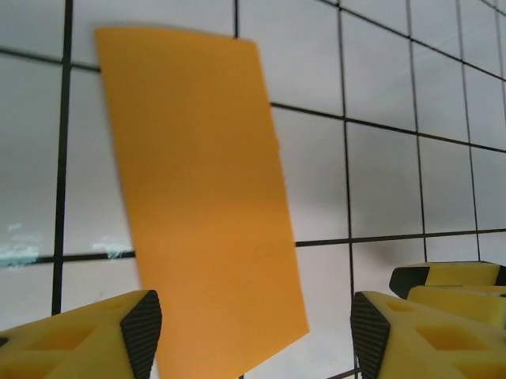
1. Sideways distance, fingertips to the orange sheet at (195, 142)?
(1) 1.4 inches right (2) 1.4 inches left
(2) 1.4 inches left
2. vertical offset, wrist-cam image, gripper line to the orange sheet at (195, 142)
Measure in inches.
0.5 inches up
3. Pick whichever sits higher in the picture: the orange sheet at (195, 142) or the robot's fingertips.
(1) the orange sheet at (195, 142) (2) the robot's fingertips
(1) the orange sheet at (195, 142)
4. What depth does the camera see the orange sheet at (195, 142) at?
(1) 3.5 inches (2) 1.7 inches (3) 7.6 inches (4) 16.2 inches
(3) 7.6 inches
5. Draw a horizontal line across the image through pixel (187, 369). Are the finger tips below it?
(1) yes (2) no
(2) no
